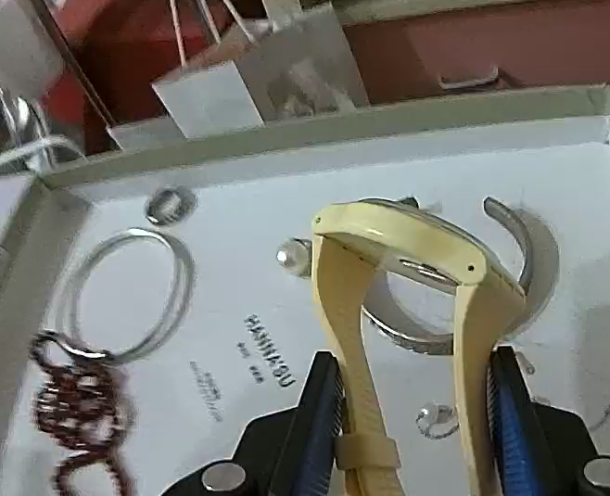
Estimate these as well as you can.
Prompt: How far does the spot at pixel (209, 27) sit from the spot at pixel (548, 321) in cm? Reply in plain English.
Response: The real-world distance between the spot at pixel (548, 321) and the spot at pixel (209, 27) is approximately 48.4cm.

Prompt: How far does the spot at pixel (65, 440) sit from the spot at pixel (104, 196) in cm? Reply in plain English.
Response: The real-world distance between the spot at pixel (104, 196) and the spot at pixel (65, 440) is approximately 13.5cm.

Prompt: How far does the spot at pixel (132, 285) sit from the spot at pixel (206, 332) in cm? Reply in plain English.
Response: The real-world distance between the spot at pixel (206, 332) and the spot at pixel (132, 285) is approximately 5.3cm.

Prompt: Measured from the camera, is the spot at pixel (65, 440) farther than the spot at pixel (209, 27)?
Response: nope

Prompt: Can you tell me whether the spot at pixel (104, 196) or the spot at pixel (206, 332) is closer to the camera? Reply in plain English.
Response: Measured from the camera, the closer of the spot at pixel (104, 196) and the spot at pixel (206, 332) is the spot at pixel (206, 332).

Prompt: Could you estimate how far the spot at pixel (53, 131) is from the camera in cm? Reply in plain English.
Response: The estimated depth of the spot at pixel (53, 131) from the camera is 74.5cm.

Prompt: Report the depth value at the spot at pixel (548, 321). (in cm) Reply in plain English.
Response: Seen from the camera, the spot at pixel (548, 321) lies at a depth of 17.9cm.

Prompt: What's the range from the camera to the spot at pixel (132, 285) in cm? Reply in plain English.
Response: Judging by eye, the spot at pixel (132, 285) is 25.7cm from the camera.

